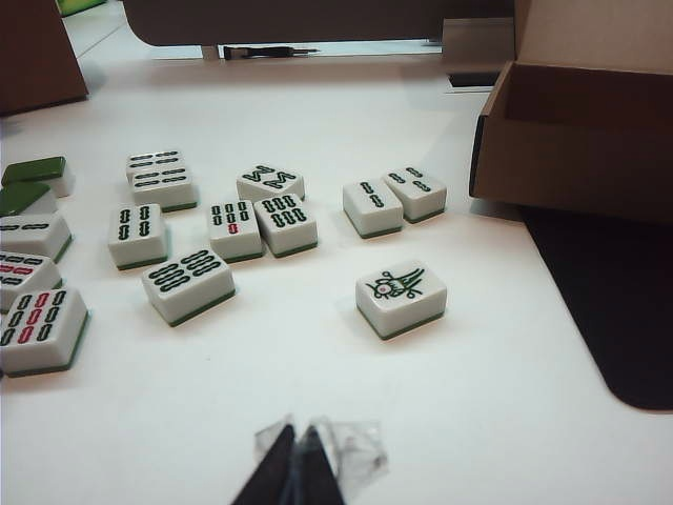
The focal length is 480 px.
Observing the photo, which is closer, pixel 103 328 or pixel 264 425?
pixel 264 425

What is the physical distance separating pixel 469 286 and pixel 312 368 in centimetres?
11.4

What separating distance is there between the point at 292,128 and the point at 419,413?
13.71 inches

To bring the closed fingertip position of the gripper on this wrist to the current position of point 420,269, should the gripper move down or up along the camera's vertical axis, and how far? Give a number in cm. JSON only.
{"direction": "up", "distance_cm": 2.8}

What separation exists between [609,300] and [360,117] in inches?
12.72

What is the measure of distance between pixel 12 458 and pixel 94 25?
882 mm

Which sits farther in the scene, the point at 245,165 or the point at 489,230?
the point at 245,165

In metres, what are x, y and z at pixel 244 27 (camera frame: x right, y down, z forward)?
(-0.138, -0.309, 0.656)

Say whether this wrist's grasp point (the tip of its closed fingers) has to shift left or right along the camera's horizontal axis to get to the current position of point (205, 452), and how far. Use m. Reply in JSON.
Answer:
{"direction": "left", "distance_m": 0.054}

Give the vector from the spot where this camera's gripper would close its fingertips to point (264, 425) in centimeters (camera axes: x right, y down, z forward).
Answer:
(-2.9, 4.4, 13.2)

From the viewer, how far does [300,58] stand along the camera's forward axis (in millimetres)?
684

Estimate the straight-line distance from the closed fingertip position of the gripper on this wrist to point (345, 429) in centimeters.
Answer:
13.7

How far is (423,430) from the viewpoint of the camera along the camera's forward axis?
0.224 meters

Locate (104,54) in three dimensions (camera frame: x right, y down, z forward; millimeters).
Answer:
(-362, -300, 721)

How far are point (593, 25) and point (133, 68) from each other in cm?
56.8

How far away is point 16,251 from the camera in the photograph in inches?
12.40

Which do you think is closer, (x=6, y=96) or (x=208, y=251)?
(x=208, y=251)

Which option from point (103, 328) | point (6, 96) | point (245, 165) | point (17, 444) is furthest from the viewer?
point (6, 96)

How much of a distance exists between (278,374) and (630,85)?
40.2 centimetres

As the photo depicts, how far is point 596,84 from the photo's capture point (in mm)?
437

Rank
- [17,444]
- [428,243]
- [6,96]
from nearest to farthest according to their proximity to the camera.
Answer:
[17,444], [428,243], [6,96]

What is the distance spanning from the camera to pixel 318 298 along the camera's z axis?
295mm

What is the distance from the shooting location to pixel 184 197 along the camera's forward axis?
1.219 feet

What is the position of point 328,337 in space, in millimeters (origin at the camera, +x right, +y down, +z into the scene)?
(-10, 47, 269)

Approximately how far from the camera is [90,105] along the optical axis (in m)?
0.557

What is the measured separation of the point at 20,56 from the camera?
51.8cm

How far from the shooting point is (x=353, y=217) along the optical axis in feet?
1.144
